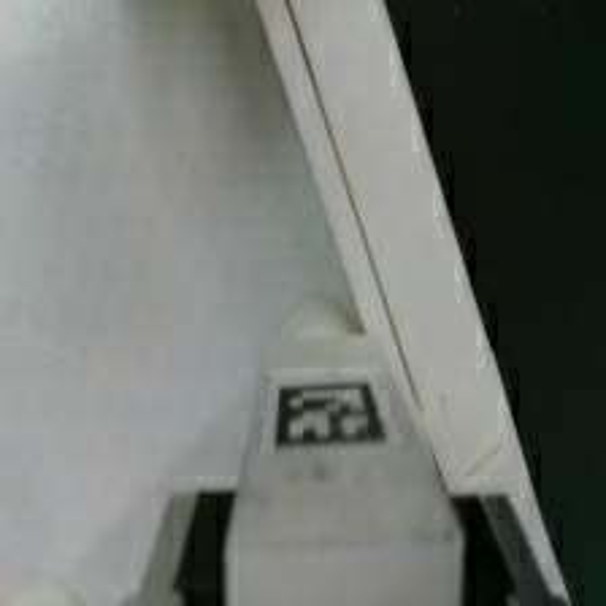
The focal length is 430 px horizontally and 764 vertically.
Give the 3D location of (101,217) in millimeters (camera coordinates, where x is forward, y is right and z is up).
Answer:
(143, -69, 15)

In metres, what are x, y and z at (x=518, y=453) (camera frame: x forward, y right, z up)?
(0.120, 0.059, -0.024)

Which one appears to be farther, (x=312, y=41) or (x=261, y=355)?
(x=261, y=355)

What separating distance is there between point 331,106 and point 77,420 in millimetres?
109

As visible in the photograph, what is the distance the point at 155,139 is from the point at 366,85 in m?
0.07

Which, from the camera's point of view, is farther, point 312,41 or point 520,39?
point 520,39

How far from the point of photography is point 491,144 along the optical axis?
0.459 ft

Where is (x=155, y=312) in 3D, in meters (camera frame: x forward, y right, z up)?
(0.146, -0.052, -0.003)

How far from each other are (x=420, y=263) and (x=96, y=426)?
0.12 meters

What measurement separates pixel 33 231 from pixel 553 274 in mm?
174

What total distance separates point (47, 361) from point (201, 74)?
0.255 ft

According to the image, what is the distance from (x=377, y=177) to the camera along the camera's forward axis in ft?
0.38

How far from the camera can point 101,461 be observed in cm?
15.2

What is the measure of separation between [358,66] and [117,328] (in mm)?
95

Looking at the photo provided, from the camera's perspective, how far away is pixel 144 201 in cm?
14.3

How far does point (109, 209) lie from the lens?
0.14 meters

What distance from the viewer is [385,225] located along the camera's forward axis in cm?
11.6

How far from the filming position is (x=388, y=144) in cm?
11.3

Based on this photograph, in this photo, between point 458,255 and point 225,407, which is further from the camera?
point 225,407

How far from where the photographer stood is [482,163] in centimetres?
14.1

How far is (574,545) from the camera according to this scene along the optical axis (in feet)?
0.50
